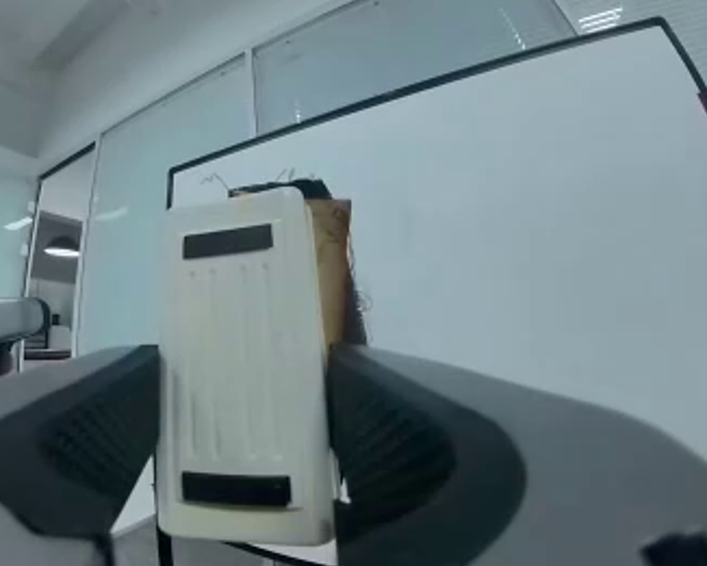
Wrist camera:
Comparing the surface at column 311, row 96 and the white eraser located at column 241, row 367, the smaller distance from the camera belongs to the white eraser located at column 241, row 367.
The z-distance from the camera to the surface at column 458, row 152 is 21.6 inches.
Given the surface at column 339, row 300 and the surface at column 439, row 170, the farther one from the lens is the surface at column 439, row 170.
